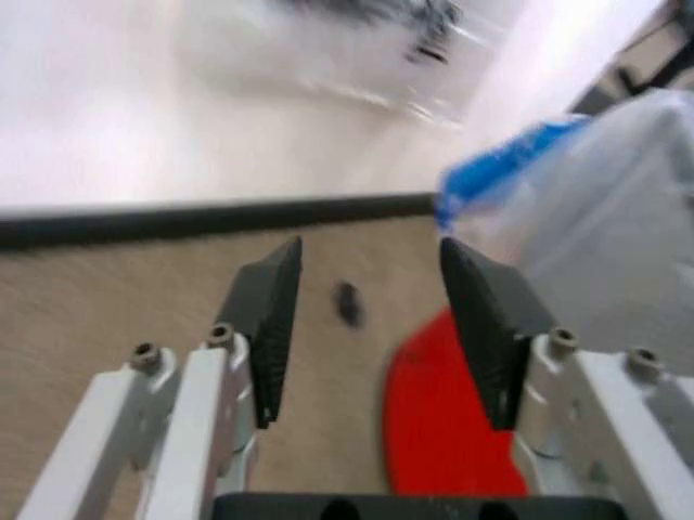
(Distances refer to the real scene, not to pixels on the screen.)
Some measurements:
point-to-point distance pixel <318, 169>–pixel <235, 183> ... 112 millimeters
pixel <196, 260> → pixel <39, 169> length ... 181 millimeters
3D distance between pixel <521, 75> and pixel <247, 208> ... 417 millimeters
pixel <247, 208> z-depth ... 484 millimeters
